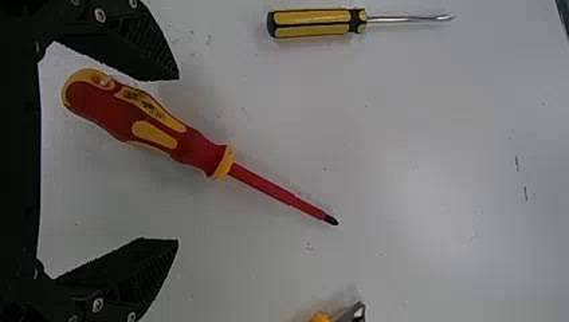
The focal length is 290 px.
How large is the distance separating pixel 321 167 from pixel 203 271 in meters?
0.117

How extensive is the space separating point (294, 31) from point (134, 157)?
0.140m

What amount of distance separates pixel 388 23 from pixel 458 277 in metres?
0.253

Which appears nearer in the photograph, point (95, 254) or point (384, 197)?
point (95, 254)

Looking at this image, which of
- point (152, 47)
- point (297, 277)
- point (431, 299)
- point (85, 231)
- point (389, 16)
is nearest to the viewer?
point (152, 47)

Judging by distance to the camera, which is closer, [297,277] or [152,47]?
[152,47]

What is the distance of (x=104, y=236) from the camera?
18.4 centimetres

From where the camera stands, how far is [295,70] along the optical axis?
0.224m

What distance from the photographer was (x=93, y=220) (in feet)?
0.595

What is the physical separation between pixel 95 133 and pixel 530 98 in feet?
1.351

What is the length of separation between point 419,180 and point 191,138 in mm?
205

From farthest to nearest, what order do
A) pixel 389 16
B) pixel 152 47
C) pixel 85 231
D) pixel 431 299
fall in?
pixel 431 299 > pixel 389 16 > pixel 85 231 > pixel 152 47

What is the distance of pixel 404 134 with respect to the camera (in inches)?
10.24

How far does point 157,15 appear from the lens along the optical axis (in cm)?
19.1

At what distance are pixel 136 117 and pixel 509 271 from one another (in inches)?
15.23

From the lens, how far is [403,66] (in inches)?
10.14

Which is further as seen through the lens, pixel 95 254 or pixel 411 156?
pixel 411 156

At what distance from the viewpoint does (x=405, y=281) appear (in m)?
0.266

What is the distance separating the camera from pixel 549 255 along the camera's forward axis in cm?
33.3

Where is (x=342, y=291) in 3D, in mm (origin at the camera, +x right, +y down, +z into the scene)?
(49, 111, 244)

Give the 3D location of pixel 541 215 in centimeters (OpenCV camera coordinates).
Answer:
(29.1, 6.3, 32.7)

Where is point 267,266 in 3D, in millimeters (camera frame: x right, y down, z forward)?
(-13, 81, 221)

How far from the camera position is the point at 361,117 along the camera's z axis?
0.803 feet
